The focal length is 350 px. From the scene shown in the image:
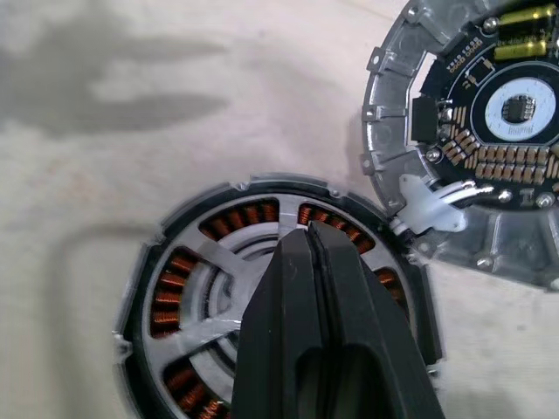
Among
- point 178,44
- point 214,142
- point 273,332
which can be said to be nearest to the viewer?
point 273,332

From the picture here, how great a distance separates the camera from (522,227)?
0.095 metres

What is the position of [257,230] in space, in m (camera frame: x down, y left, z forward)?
(0.007, 0.007, 0.118)

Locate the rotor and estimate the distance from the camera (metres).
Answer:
(208, 289), 0.111 metres

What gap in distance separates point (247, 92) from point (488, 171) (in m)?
0.133

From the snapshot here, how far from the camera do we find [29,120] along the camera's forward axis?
6.63 inches

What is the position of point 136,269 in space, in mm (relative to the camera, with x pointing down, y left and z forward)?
(19, 43, 106)

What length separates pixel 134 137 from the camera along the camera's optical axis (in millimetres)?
168

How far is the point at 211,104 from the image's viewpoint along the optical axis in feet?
0.611

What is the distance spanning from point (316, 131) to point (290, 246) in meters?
0.107

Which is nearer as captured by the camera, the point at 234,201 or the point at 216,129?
the point at 234,201

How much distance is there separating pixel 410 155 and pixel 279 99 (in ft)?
0.324

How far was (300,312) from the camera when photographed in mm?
62

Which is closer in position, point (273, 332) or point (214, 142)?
point (273, 332)

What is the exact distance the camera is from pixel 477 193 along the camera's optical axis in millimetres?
101

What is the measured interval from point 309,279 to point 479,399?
88mm

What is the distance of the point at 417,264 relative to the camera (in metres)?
0.112

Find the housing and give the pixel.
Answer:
(252, 278)

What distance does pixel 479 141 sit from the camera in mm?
102
